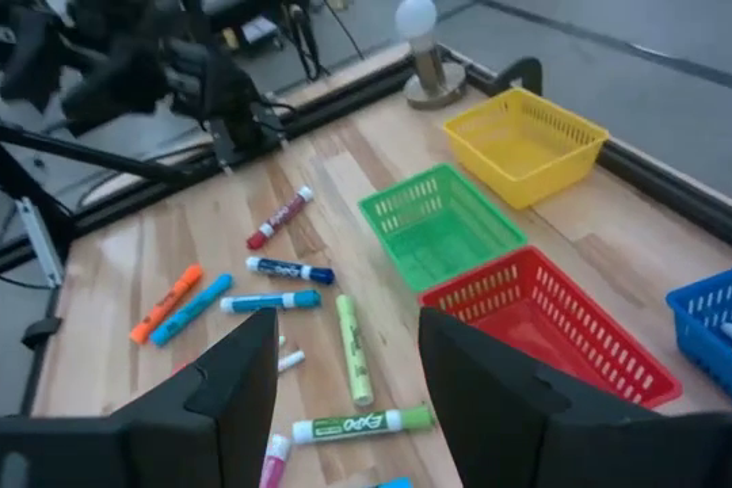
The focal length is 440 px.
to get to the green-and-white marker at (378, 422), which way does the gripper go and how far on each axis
right by 1.9 in, down by 8.1 in, forward by 7.5 in
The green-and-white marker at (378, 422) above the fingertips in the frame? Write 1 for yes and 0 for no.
0
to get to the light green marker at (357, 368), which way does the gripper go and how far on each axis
right by 1.4 in, down by 7.4 in, forward by 9.5 in
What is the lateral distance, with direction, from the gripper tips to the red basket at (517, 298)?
right by 7.2 in
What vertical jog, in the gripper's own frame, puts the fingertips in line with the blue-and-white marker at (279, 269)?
down by 6.1 in
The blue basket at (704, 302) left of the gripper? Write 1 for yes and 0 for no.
0
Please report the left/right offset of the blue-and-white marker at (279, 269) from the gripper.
left by 1.7 in
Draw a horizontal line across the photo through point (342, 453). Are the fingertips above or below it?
above
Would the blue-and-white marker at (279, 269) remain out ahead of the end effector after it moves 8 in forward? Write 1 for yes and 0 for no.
1
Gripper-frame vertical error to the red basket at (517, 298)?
down by 5.2 in
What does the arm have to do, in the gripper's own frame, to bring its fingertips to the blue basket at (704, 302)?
right by 11.0 in, down by 3.7 in, forward by 7.4 in
